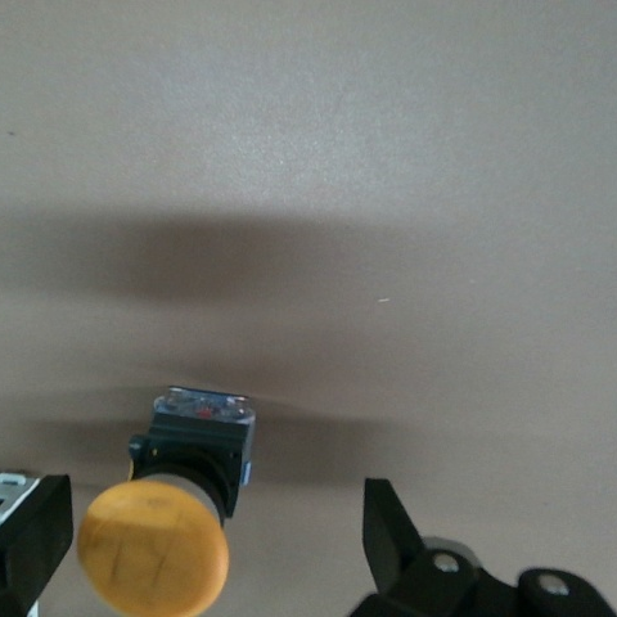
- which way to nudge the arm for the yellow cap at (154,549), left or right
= left
